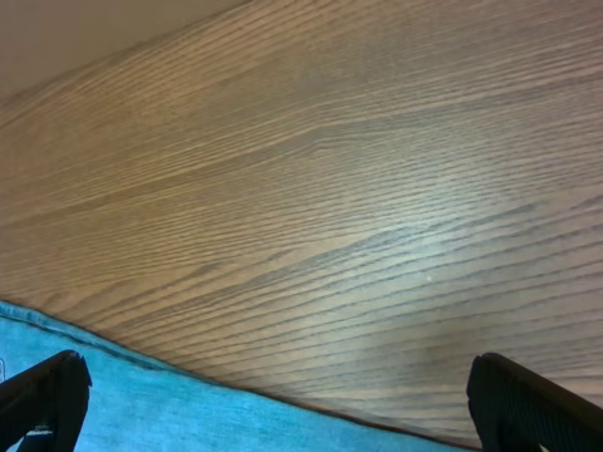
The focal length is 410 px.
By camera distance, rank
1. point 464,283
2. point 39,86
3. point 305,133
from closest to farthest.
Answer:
point 464,283 < point 305,133 < point 39,86

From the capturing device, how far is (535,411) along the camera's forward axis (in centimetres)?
7.4

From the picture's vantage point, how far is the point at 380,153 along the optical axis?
13.64 inches

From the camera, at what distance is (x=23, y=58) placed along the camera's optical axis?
0.42 metres

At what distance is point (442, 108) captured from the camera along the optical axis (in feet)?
1.11

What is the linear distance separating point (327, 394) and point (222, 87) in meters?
0.30

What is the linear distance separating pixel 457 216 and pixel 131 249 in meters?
0.30

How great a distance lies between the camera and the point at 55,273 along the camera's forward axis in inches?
16.61

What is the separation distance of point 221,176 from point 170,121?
8.9 centimetres

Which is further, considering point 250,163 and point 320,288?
point 250,163

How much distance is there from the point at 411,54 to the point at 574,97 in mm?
127

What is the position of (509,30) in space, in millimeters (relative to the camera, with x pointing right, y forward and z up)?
(166, 333, 157)

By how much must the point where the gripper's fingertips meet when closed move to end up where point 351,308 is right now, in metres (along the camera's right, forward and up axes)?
(0.046, 0.238, -0.032)

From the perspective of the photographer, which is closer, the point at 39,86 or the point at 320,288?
the point at 320,288

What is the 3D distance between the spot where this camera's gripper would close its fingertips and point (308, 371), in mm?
254

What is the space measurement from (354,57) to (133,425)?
39.2 cm

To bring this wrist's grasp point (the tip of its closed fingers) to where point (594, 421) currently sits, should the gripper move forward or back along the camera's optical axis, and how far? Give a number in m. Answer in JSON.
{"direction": "back", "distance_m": 0.030}

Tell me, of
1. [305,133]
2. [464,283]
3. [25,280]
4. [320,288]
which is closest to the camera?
[464,283]

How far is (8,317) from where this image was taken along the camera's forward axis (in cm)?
42.2

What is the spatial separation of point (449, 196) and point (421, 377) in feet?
0.46

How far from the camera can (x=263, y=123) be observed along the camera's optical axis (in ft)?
1.25

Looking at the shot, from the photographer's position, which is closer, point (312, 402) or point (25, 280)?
point (312, 402)

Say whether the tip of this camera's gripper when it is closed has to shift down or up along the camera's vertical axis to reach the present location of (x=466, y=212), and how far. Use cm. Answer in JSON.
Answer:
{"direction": "up", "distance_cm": 4.5}

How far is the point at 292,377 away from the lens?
0.34m

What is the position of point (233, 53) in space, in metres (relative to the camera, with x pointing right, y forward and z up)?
(-0.069, 0.403, 0.173)

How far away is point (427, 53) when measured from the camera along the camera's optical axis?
34.9 cm

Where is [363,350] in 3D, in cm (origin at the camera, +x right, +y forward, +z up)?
(4.9, 32.5, -9.9)
